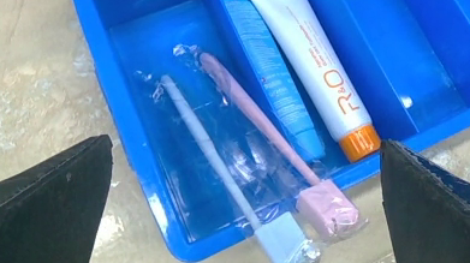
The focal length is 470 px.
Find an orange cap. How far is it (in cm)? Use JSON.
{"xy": [362, 141], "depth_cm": 33.3}
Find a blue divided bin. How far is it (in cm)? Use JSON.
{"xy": [456, 9], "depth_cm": 35.3}
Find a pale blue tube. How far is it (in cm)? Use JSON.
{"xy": [260, 47], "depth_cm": 35.8}
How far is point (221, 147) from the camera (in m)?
0.337
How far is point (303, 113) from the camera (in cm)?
34.3
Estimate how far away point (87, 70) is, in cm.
36.1
